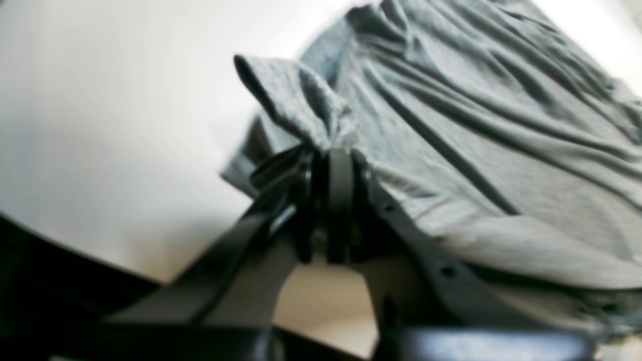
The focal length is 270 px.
(1) What's the z-distance of point (406, 117) from the camera? Answer in centimetres. Answer in a sentence.
Solution: It's about 26.8cm away.
(2) What depth would a depth sensor at the camera report for point (13, 168)? Answer in centimetres. Tell me briefly.
Solution: Estimated at 16.9cm.
(3) depth from camera for point (567, 204)
Answer in centimetres. Answer in a sentence.
Solution: The camera is 30.9cm from point (567, 204).
(4) What's the 3D distance point (567, 204) to point (295, 43)? Answer in centimetres. Tell me briefly.
Solution: Approximately 34.7cm.
(5) What depth would a depth sensor at the camera report for point (508, 82)? Answer in centimetres. Answer in a sentence.
Solution: I'd say 33.0cm.
